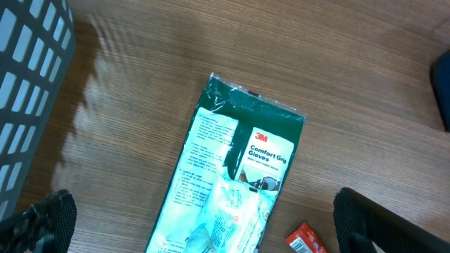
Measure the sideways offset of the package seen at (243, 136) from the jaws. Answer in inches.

1.8 in right

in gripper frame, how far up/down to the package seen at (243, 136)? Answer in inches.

3.3 in down

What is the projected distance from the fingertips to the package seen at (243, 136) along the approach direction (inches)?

7.4 in

